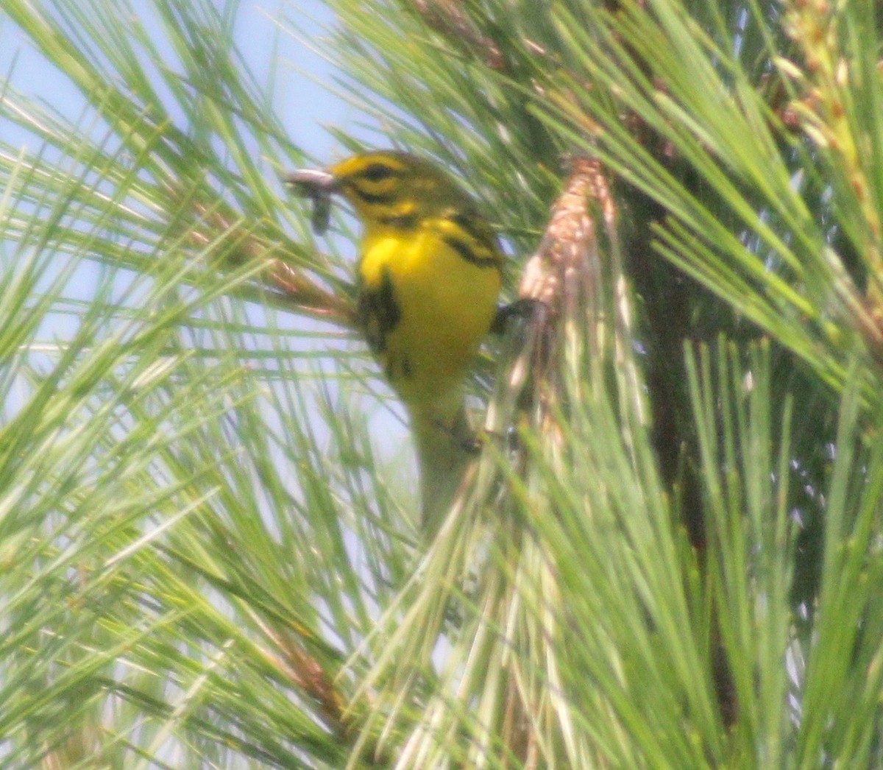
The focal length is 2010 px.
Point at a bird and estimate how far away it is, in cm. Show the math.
Position in the image: (418, 296)
Edge pixels: (388, 150), (436, 526)
Apparent size = √((436 − 388)² + (526 − 150)²) = 379 px
Actual size ≈ 10.2 cm
Depth = focal length × actual size ÷ apparent size = 2010 × 10.2 ÷ 379 = 54.1 cm
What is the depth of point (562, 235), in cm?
40.7
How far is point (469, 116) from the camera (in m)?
0.469
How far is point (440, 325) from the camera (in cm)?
53.3
